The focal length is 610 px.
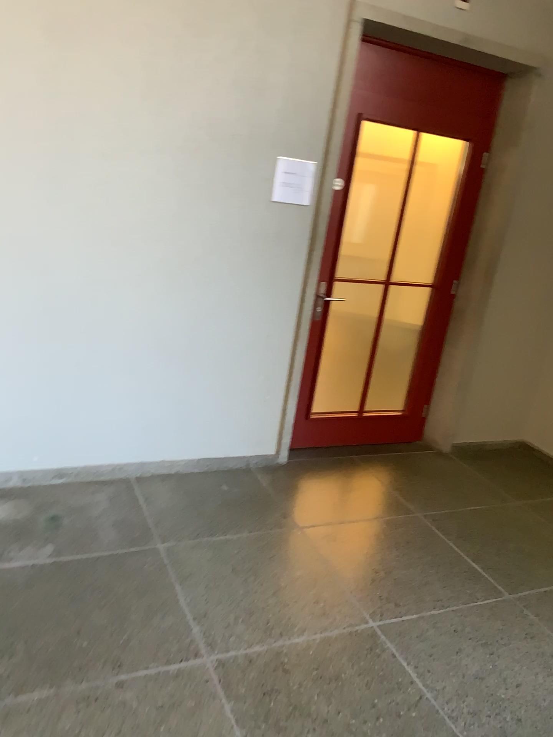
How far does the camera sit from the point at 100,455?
3.18m

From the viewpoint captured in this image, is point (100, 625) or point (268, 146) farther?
point (268, 146)

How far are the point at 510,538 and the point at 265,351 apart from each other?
5.31 ft

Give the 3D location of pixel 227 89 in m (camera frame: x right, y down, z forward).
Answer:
(-0.22, -1.26, 2.84)

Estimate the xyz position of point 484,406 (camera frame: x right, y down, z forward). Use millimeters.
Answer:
(1445, 316, 4242)

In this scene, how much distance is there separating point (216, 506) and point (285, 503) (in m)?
0.37

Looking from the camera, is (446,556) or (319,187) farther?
(319,187)

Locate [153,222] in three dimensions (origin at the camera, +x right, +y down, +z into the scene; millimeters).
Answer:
(-582, -658, 2900)

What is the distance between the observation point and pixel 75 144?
104 inches

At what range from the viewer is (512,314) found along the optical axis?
4.03 meters

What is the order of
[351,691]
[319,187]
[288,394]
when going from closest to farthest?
[351,691], [319,187], [288,394]

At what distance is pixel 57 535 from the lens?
2.67 metres

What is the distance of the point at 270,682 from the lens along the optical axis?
2.06 meters

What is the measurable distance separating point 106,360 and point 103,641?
1.36m

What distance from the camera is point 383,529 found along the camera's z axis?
3096mm

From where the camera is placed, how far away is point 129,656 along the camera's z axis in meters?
2.08

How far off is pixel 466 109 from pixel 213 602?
3025 millimetres

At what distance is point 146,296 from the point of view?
3.01 m

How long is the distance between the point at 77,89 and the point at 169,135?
430 mm

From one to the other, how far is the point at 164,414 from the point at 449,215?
6.94 ft

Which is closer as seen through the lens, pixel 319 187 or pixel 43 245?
pixel 43 245

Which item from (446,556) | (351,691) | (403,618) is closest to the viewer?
(351,691)

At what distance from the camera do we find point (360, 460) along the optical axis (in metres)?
3.86
